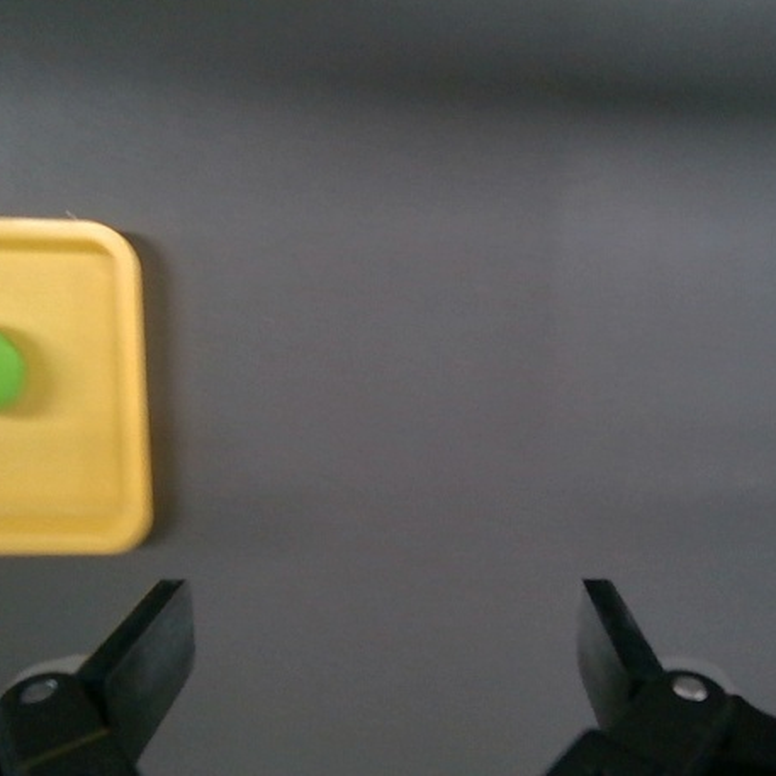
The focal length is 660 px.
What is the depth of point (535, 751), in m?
0.623
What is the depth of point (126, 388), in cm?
51.2
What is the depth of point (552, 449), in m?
0.575
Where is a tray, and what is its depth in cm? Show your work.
Position in the image: (46, 474)
Edge pixels: (9, 219), (9, 552)
Size in pixels = 552 − 219 = 333 px
Physical size ≈ 26.8 cm
Depth = focal length × physical size ÷ size in pixels = 660 × 26.8 ÷ 333 = 53.1 cm
